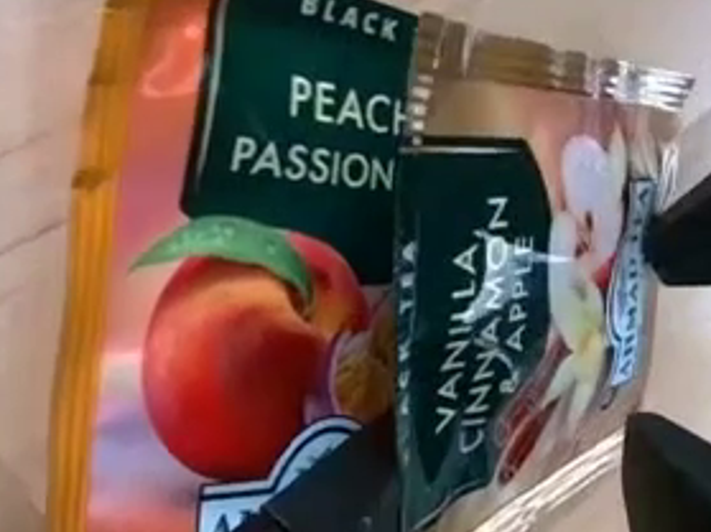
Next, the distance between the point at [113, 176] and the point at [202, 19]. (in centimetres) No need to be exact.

2

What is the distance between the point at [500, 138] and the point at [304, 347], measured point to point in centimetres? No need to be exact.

4

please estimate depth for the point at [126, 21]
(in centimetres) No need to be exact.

8

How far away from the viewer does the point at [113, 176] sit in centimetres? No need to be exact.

8

